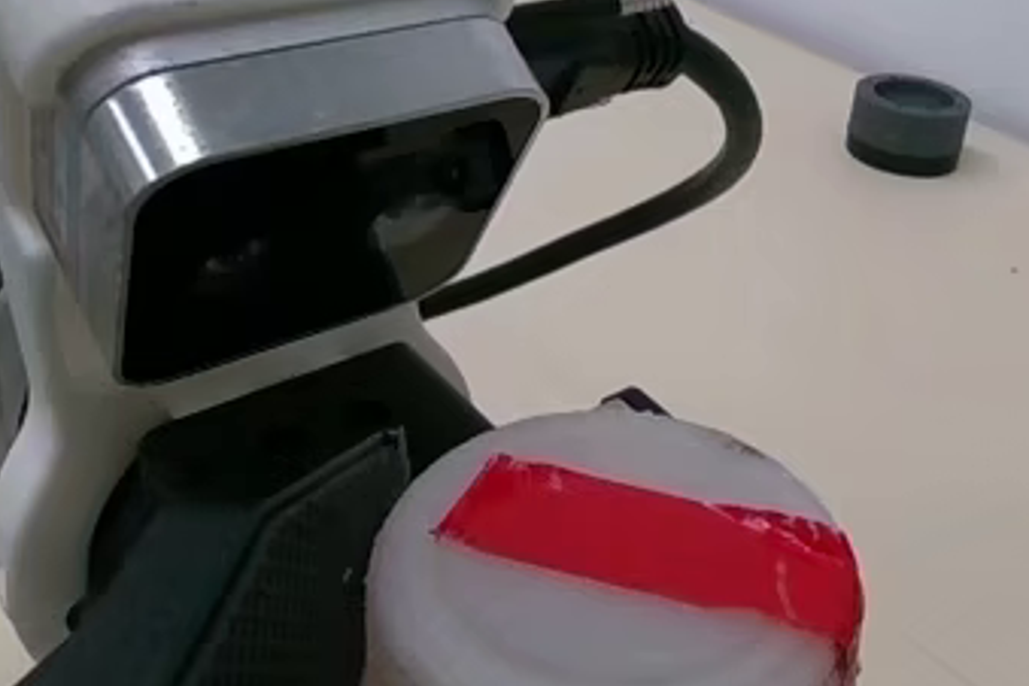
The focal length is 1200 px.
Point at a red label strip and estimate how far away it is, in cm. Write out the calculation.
Location: (711, 556)
Opposite edges: (470, 483), (863, 601)
Apparent size = sqrt((863 - 470)^2 + (601 - 483)^2) = 410 px
Real size ≈ 3.3 cm
Distance = focal length * real size / apparent size = 1200 * 3.3 / 410 = 9.7 cm
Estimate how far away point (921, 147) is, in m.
0.67
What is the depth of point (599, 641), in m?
0.09
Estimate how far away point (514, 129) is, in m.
0.12
